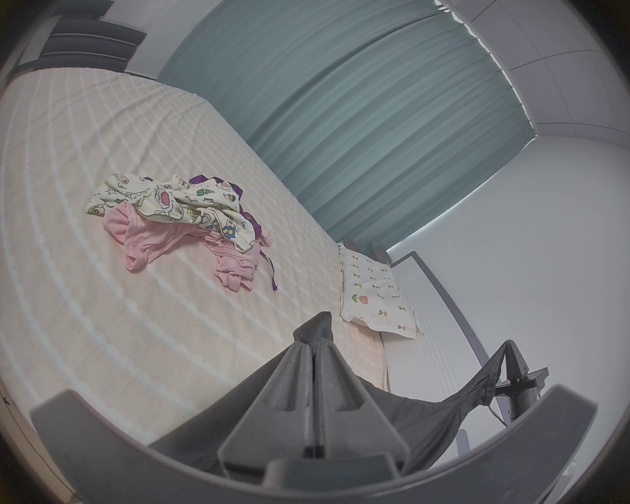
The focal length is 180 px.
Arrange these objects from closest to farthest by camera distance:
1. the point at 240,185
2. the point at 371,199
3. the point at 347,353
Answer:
the point at 347,353, the point at 240,185, the point at 371,199

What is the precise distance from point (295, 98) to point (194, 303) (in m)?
1.64

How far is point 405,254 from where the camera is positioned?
1371 mm

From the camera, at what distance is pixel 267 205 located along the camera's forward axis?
79.8 centimetres

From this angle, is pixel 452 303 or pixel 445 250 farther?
pixel 445 250

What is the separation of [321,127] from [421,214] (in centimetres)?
117.3

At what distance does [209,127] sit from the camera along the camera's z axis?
77.0cm

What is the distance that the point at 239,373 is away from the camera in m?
0.28

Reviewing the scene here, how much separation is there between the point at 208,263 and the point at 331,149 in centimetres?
135.8

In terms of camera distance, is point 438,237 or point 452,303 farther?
point 438,237

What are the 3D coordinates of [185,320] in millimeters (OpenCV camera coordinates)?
(-240, 127, 268)

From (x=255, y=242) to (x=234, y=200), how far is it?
0.13m

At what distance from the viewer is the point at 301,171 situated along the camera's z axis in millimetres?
1454

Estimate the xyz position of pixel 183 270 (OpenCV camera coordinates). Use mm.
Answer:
(-278, 40, 318)

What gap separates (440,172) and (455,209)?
13.84 inches

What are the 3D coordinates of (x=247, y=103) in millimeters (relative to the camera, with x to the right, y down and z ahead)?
(-582, -1298, 1194)

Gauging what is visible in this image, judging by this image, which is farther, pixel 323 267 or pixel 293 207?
pixel 293 207

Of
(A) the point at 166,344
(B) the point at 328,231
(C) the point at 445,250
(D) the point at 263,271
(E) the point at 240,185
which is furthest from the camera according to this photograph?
(B) the point at 328,231

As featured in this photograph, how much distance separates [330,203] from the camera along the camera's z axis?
1.56 meters

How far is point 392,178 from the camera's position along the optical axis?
4.523 ft

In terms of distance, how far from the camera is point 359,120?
3.937 feet

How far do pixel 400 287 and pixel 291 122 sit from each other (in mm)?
1538

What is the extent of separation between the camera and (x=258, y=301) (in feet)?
1.45
